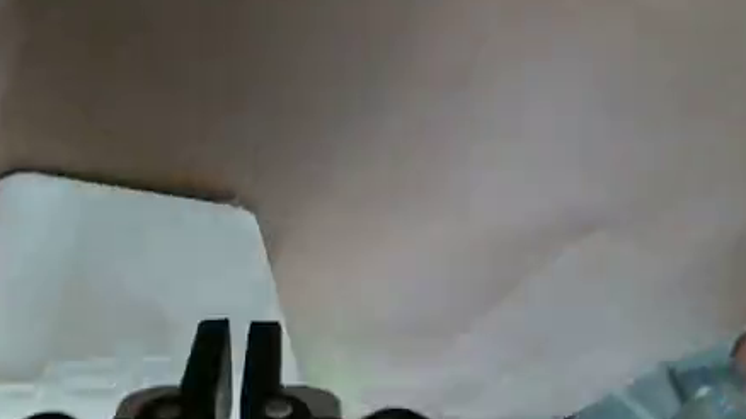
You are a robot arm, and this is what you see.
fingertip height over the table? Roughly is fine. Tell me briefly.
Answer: The fingertips are 13 centimetres off the table.
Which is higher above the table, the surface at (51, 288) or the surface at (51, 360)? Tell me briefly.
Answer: The one that's higher is the surface at (51, 360).
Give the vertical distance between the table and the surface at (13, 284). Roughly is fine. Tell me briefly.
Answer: The surface at (13, 284) is 6 centimetres above the table.
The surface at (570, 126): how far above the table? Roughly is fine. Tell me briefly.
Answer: Relative to the table, the height of the surface at (570, 126) is 0 centimetres.
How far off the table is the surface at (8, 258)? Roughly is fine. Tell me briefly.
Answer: Relative to the table, the height of the surface at (8, 258) is 5 centimetres.
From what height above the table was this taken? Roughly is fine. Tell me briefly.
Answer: The camera is 19 centimetres above the table.
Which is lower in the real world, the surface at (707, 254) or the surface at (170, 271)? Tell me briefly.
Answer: The one that's lower is the surface at (707, 254).
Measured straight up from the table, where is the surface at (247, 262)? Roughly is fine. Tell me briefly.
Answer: Relative to the table, the height of the surface at (247, 262) is 4 centimetres.
